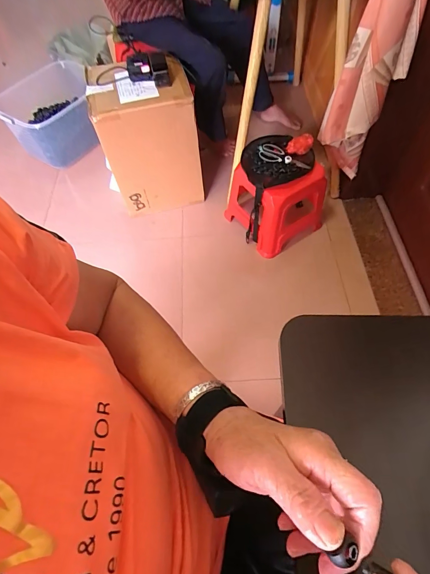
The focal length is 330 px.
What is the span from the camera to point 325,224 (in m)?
1.363

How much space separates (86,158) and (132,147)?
51.1cm

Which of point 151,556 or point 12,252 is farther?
point 151,556

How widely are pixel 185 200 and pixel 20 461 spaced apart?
1.356 m

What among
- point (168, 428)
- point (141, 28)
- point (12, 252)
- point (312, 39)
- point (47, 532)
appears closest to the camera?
point (47, 532)

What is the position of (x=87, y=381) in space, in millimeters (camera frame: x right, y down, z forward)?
(-88, 65, 226)

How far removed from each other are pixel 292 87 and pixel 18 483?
7.092 feet

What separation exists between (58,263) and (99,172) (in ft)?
4.872

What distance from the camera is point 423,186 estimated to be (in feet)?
3.797

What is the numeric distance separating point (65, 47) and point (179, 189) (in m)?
1.653

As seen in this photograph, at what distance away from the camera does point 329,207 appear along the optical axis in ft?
4.664

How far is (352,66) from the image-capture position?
0.991 m

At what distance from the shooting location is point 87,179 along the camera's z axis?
164.3 cm

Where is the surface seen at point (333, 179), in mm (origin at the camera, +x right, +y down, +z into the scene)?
(539, -487, 1481)

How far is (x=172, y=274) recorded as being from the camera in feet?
4.666

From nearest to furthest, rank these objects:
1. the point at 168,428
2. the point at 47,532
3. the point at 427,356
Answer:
1. the point at 47,532
2. the point at 168,428
3. the point at 427,356

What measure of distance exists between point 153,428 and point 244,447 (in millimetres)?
104

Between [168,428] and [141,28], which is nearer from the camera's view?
[168,428]

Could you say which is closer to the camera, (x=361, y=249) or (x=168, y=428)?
(x=168, y=428)

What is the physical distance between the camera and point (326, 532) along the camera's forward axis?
0.596 ft

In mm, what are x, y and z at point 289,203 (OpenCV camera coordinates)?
(262, -291, 1142)

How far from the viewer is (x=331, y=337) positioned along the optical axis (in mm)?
530
